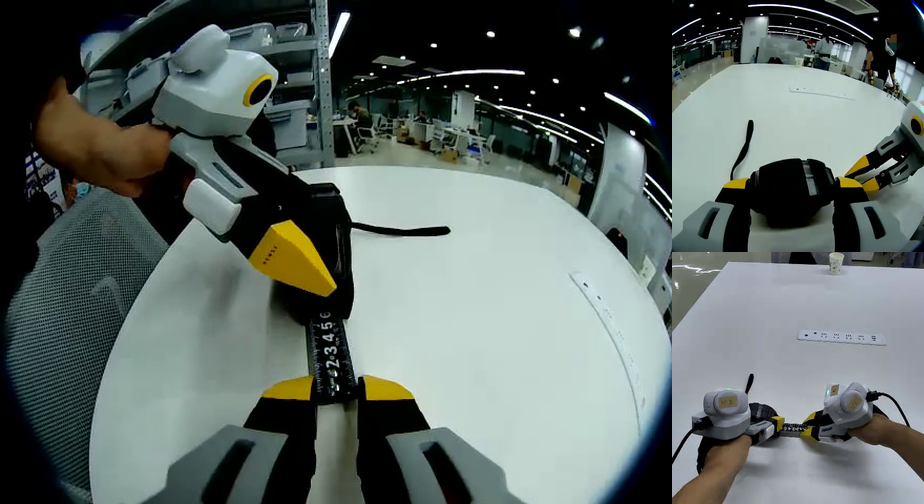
Which sits closer to the camera, the dark numbered steel blade at 330,352 or the spot at pixel 459,182, in this frame?
Options: the spot at pixel 459,182 | the dark numbered steel blade at 330,352
Answer: the dark numbered steel blade at 330,352
From where this photo was taken, how far away is the spot at pixel 373,304?
Options: 8.3 cm | 17.6 cm
Answer: 17.6 cm
How do the spot at pixel 265,282 and the spot at pixel 472,342 compare, which is closer to the camera?
Options: the spot at pixel 265,282 | the spot at pixel 472,342
Answer: the spot at pixel 472,342
